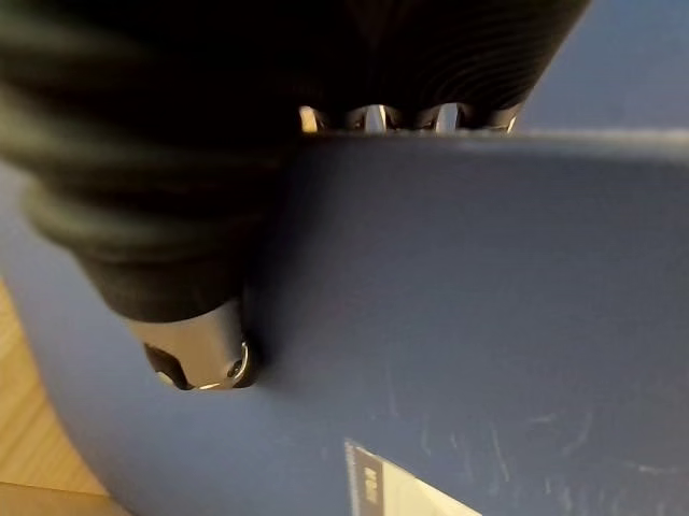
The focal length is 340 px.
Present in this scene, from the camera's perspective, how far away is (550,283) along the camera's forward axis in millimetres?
58

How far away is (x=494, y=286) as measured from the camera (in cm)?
6.1

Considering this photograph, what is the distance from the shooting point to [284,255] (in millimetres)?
79

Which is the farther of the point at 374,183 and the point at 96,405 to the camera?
the point at 96,405

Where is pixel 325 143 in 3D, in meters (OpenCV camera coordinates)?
(0.000, -0.027, 0.069)

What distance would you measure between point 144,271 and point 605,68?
325mm

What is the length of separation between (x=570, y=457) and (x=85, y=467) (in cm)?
20.9

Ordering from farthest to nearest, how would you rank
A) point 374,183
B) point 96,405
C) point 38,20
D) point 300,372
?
point 96,405, point 300,372, point 374,183, point 38,20

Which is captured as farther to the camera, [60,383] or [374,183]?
[60,383]

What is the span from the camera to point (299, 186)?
7.3cm

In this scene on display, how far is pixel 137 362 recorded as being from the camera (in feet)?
0.427

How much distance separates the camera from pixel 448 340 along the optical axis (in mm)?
67

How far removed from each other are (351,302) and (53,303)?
0.524 ft

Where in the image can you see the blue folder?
[484, 323]

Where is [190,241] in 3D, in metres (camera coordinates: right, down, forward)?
(-0.025, -0.006, 0.062)

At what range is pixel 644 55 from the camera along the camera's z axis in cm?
22.7

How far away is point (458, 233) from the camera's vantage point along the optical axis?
0.202 feet

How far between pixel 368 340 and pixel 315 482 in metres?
0.054
